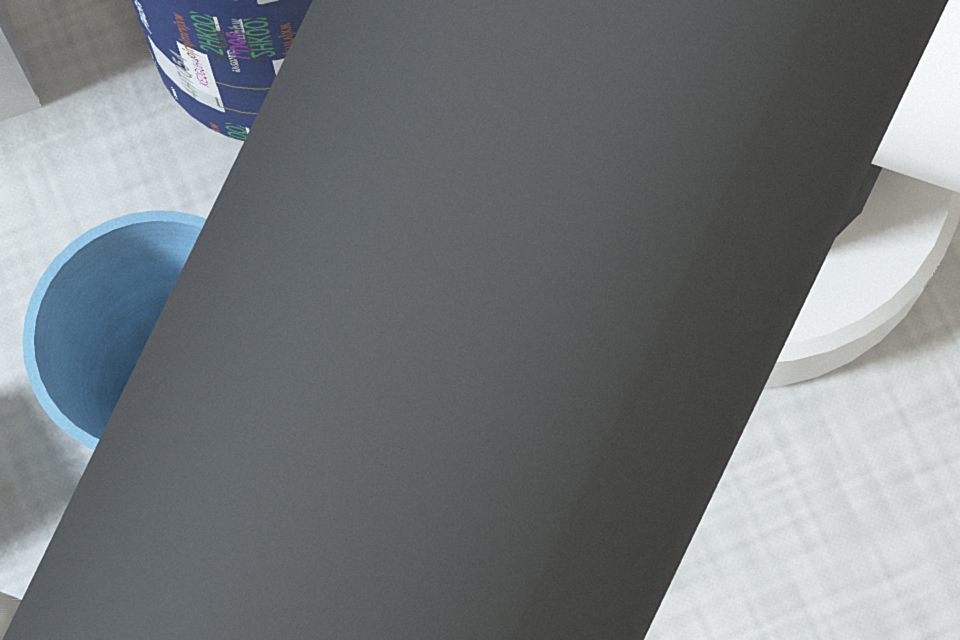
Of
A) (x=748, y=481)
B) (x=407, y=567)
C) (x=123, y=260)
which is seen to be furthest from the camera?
(x=748, y=481)

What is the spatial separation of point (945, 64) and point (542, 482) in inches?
8.98

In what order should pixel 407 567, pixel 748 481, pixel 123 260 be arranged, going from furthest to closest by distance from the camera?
pixel 748 481
pixel 123 260
pixel 407 567

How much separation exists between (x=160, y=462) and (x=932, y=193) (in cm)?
40.2

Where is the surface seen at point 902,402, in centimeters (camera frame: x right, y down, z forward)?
(12.8, 2.5, 62.7)

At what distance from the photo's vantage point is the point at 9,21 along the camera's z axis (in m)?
0.656

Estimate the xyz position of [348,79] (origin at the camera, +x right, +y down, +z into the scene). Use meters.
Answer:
(-0.016, -0.029, 0.251)

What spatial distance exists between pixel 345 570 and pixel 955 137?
9.98 inches

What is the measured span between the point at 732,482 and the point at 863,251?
0.259ft

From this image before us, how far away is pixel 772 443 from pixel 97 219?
21.9cm

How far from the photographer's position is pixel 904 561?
612 mm

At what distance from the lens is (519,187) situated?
9.49 inches

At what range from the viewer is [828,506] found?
0.617 meters

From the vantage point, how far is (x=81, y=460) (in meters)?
0.623

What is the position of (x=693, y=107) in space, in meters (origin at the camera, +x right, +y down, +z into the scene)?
(0.025, -0.025, 0.244)

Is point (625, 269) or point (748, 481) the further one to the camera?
point (748, 481)

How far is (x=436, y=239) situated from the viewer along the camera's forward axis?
24.2 cm

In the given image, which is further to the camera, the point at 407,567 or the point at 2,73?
the point at 2,73

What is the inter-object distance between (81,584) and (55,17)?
44.4 cm

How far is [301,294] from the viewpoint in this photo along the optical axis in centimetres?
24.6

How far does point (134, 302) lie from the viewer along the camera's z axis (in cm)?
58.9

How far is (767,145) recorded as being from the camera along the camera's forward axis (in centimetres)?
24.9

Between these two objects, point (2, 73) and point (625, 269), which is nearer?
point (625, 269)
